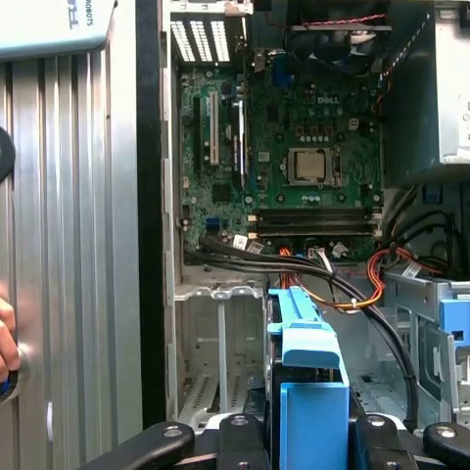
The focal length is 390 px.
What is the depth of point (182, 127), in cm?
46.6
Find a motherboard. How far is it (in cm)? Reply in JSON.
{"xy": [281, 147], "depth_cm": 47.1}
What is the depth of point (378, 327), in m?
0.384
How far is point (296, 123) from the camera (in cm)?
47.2
